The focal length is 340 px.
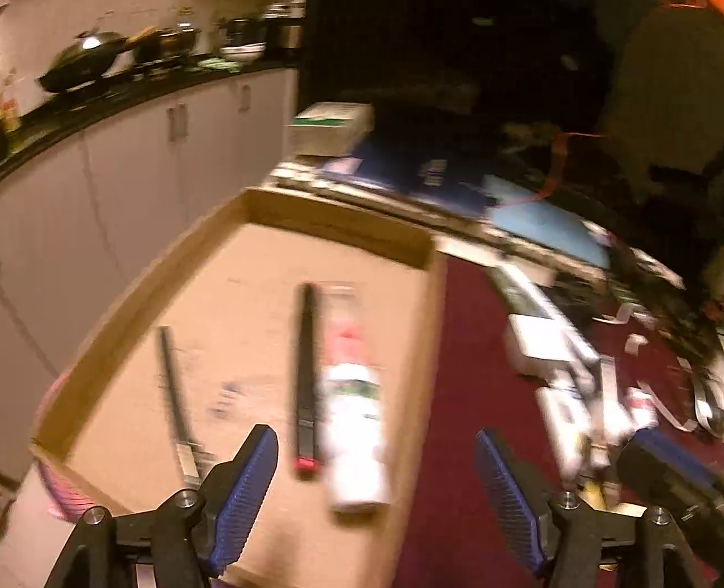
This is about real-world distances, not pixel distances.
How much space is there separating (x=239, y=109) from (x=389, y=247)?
1.316 m

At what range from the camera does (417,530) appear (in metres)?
0.155

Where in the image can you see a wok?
(85,59)

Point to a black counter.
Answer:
(73, 111)

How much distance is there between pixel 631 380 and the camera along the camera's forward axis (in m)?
0.270

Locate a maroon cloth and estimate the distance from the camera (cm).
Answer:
(465, 354), 26.2 cm

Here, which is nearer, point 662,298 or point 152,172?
point 662,298

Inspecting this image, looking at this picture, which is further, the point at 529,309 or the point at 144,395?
the point at 529,309

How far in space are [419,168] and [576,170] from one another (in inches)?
8.61

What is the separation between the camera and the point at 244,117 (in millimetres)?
1322

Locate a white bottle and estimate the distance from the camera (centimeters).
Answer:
[356, 429], 16.5 centimeters

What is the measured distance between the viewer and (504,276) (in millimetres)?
334

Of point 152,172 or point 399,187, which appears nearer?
point 399,187

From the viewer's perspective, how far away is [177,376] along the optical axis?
0.655ft

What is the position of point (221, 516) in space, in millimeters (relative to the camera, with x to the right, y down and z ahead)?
(-33, 49, 62)

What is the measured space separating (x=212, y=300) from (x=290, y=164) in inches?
8.75

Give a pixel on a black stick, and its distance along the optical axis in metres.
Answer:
(305, 377), 0.206 metres

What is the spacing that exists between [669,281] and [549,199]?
0.257 m

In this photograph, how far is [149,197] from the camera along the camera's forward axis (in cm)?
98.2

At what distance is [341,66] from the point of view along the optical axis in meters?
0.392

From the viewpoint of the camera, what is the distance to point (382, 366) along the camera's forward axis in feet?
0.774

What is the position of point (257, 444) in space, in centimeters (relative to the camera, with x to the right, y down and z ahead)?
(-3.2, 4.5, 9.3)
